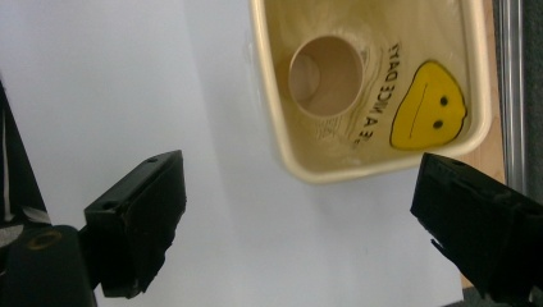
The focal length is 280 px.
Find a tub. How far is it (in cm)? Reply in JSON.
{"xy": [307, 168], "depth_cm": 19.9}
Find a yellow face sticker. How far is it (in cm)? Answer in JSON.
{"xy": [428, 105], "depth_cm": 25.1}
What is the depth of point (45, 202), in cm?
32.4
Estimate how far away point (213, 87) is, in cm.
32.4
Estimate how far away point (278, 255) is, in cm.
36.1
